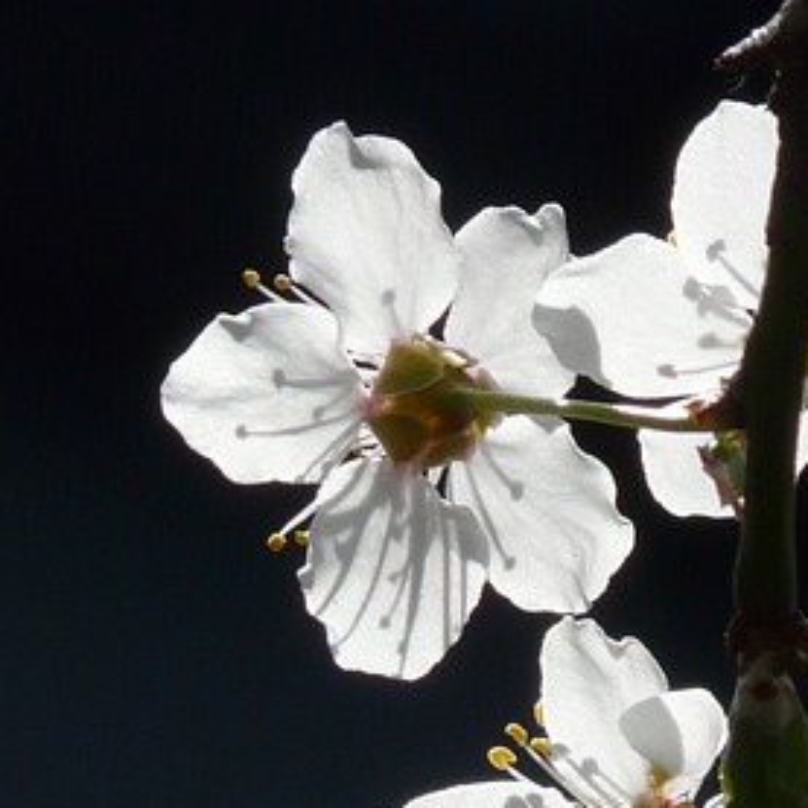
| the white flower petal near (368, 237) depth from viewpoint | 7.4 inches. |
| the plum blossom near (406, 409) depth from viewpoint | 7.3 inches. |
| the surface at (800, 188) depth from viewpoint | 6.5 inches. |
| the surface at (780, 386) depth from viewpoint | 6.6 inches. |
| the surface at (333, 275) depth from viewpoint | 7.4 inches. |
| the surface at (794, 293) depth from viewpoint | 6.6 inches. |
